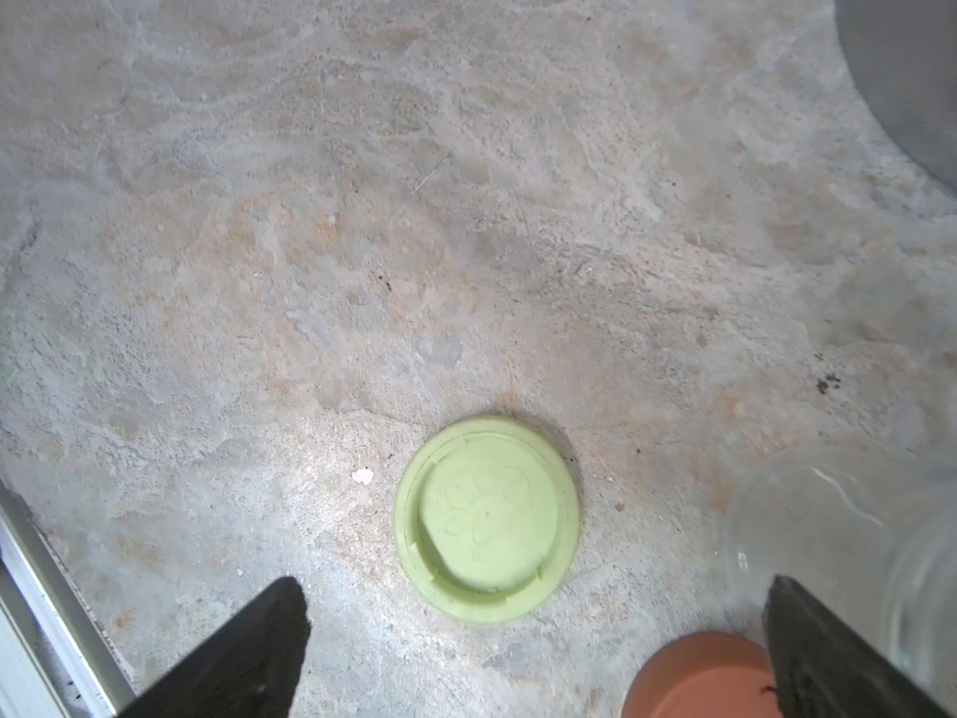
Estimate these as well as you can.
### From the wrist camera, does the pale green lid @ (487, 519) show up left or right of the gripper?
A) right
B) left
B) left

### Question for the scene: gripper goes 20 mm ahead in its facing direction — is the rust-red lid @ (696, 680) still beyond it?
A) No
B) Yes
B) Yes

### quick check: the rust-red lid @ (696, 680) left or right of the tool tip
A) left
B) right
B) right

### Along the approach vector, what's the offset from the TCP to the pale green lid @ (487, 519)?
A) 84 mm
B) 167 mm
A) 84 mm

### In the wrist camera image, does the gripper need to move up or down to point straight at the rust-red lid @ (696, 680)?
A) down
B) up
A) down

